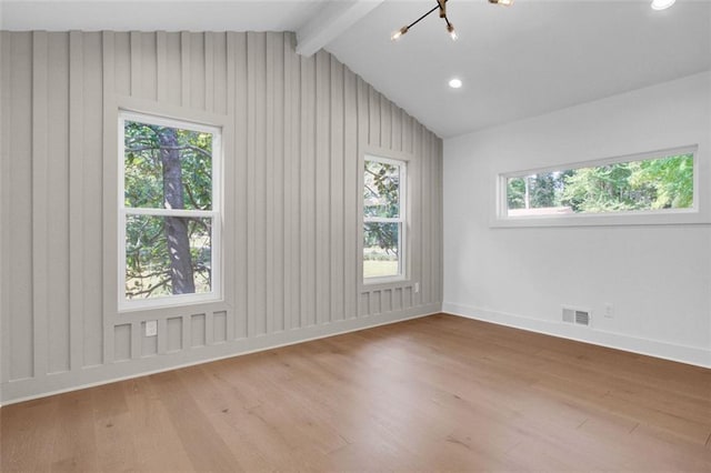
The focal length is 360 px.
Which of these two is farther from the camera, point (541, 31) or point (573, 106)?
point (573, 106)

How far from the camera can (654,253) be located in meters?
3.41

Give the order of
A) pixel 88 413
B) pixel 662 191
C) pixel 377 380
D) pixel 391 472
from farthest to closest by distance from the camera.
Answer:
pixel 662 191
pixel 377 380
pixel 88 413
pixel 391 472

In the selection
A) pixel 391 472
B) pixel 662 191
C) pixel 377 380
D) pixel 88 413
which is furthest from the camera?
pixel 662 191

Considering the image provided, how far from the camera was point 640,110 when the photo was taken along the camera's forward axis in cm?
348

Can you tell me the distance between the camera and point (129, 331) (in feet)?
9.45

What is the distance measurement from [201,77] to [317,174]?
4.63 feet

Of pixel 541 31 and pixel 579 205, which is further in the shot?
pixel 579 205

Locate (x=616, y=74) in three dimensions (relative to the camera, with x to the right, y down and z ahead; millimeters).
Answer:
(2413, -1497, 3377)

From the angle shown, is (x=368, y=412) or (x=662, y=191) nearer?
(x=368, y=412)

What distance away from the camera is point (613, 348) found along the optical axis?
3.62m

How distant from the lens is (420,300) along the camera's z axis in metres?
5.05

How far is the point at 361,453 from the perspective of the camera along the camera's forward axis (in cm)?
189

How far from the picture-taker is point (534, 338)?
401 centimetres

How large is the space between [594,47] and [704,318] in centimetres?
253

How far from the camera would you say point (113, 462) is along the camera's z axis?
5.96 ft

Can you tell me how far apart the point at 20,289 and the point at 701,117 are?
5.49 metres

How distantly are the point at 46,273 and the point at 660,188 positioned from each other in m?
5.19

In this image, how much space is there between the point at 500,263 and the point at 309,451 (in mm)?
3547

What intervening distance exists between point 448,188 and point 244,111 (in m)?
3.06

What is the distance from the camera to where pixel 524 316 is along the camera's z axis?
4395 mm

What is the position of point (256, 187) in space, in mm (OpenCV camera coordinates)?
(-961, -478, 3525)

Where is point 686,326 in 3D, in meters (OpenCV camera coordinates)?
(2.94, 0.80, 3.24)
